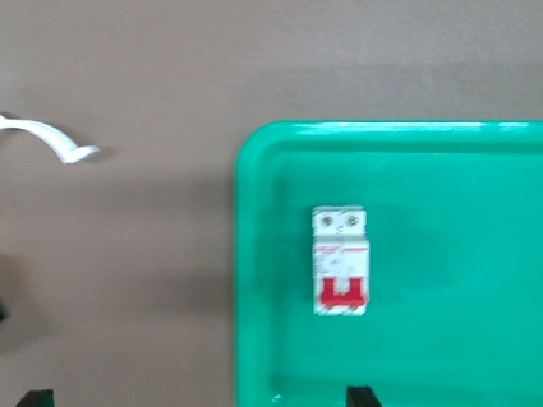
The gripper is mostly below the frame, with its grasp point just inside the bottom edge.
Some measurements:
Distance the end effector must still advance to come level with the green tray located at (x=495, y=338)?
216mm
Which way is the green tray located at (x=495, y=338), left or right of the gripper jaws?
Right
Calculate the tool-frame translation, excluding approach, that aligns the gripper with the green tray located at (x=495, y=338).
220mm to the right, then 63mm down
